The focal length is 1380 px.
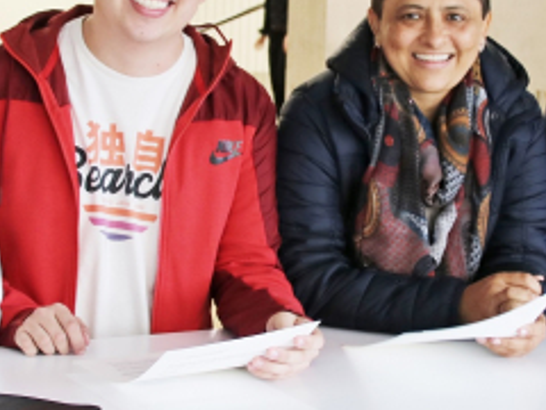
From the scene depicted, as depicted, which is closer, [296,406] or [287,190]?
[296,406]

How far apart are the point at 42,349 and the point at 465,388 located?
60cm

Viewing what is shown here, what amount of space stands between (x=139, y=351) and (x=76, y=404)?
340mm

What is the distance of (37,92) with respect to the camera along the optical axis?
2.14 meters

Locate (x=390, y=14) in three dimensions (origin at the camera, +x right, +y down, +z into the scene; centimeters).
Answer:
(19, -31, 226)

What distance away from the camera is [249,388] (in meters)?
1.81

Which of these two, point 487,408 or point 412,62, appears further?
point 412,62

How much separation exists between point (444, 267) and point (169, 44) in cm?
59

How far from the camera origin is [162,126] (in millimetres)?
2171

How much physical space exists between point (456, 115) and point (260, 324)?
19.8 inches

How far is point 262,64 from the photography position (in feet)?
33.8

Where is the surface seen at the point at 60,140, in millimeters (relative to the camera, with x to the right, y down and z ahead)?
(-321, -97, 2101)

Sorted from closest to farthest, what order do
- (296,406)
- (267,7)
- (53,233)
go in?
(296,406) → (53,233) → (267,7)

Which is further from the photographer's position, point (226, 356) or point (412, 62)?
point (412, 62)

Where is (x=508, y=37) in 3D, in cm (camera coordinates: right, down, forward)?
(117, -83, 688)

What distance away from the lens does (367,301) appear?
2161mm

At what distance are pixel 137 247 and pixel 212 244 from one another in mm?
118

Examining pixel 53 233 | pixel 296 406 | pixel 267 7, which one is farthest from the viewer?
pixel 267 7

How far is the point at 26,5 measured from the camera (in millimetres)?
14839

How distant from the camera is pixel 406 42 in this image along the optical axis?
223 centimetres

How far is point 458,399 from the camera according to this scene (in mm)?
1770

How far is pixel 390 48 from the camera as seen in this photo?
89.2 inches

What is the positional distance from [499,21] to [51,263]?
4.97 metres
